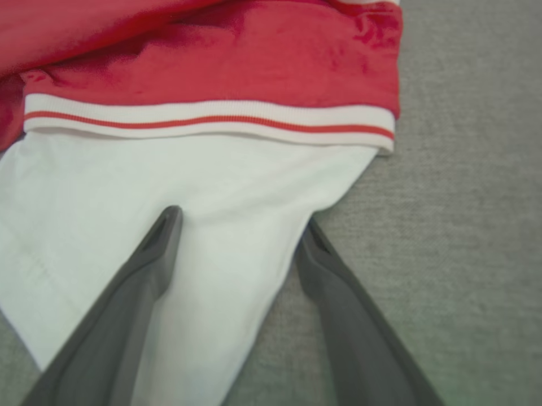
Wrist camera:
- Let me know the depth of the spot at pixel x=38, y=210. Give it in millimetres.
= 97
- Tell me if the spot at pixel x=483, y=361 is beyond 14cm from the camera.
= No
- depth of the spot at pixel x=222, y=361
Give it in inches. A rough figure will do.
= 3
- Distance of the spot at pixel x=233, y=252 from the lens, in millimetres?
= 92
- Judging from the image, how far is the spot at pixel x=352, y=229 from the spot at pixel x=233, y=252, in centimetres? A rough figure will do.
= 4
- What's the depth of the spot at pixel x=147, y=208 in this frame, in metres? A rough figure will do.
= 0.10
